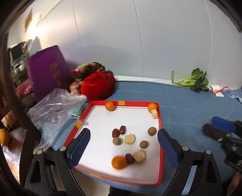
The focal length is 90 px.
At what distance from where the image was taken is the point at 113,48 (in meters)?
0.451

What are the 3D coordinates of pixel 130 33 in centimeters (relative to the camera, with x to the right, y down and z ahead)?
(3.4, -35.2, 36.8)

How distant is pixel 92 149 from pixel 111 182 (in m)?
0.107

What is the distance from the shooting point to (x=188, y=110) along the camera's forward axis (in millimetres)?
294

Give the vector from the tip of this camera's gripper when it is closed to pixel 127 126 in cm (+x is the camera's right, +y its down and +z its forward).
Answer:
(1.2, 3.6, 15.3)

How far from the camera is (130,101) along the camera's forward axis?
340 millimetres

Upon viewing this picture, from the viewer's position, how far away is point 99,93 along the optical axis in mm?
386

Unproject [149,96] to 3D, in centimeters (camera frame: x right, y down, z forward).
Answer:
(10.9, -2.8, 38.0)

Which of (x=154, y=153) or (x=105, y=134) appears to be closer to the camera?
(x=154, y=153)

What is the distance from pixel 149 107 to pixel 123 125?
10.5 cm

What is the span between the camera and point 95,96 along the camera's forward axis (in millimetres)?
389

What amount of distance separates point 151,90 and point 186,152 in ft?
1.218

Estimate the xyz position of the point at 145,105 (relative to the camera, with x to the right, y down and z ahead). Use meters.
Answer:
(0.082, 0.007, 0.332)

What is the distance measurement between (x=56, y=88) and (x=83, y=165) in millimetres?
390

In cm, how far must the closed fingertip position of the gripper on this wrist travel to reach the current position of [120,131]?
13.2

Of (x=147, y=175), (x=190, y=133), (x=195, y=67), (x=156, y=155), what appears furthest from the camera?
(x=195, y=67)

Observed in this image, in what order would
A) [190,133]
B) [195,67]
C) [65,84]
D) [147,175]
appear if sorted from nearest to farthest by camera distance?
[147,175] → [190,133] → [195,67] → [65,84]

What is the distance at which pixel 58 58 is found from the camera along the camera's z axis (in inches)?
14.28

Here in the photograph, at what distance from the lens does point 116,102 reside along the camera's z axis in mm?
354

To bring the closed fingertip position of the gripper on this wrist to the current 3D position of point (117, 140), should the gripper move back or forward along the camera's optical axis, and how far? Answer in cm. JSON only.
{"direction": "forward", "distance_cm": 9.7}

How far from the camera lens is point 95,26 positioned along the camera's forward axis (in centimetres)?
37.6

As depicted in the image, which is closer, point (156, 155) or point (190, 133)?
point (156, 155)

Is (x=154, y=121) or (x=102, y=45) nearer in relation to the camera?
(x=154, y=121)

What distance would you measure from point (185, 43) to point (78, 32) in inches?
24.96

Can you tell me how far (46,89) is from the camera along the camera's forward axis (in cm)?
35.8

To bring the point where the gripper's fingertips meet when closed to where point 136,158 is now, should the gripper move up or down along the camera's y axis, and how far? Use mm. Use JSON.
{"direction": "down", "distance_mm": 89}

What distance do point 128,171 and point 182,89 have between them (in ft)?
1.359
